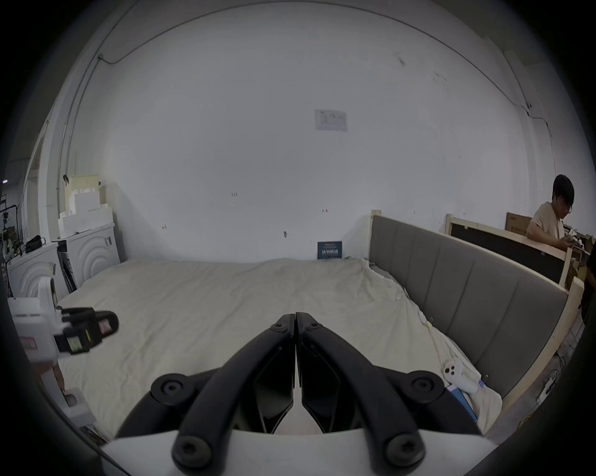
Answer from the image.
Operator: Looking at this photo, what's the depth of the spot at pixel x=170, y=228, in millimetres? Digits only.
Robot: 1145
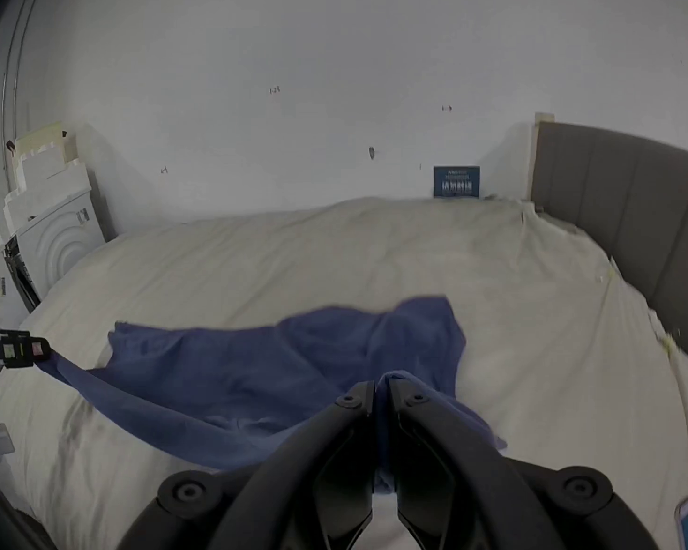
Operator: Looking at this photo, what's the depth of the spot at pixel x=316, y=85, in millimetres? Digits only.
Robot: 784
